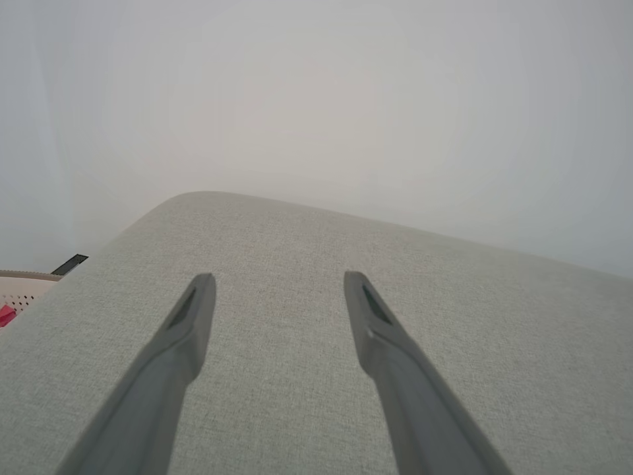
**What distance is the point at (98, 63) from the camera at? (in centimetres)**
58.9

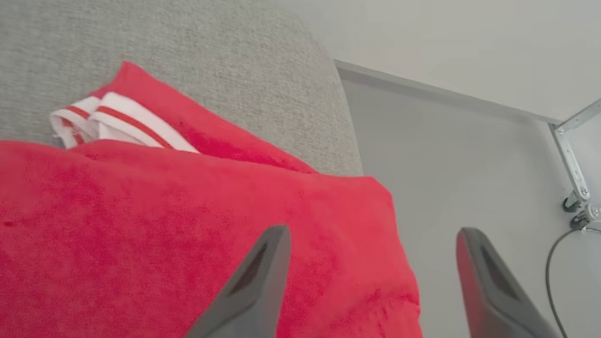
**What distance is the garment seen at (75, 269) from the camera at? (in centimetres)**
16.5

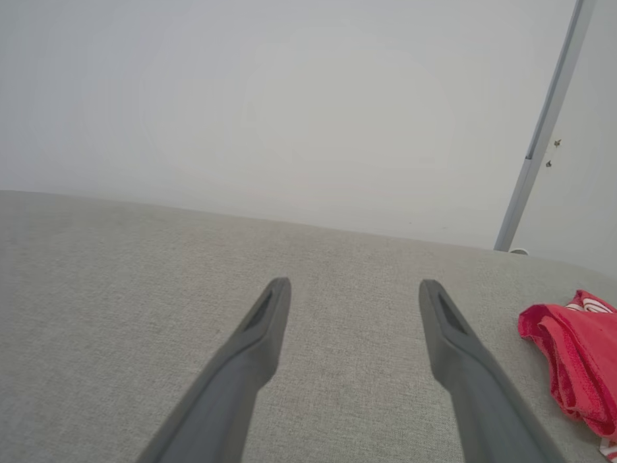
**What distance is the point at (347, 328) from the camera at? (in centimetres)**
27.4

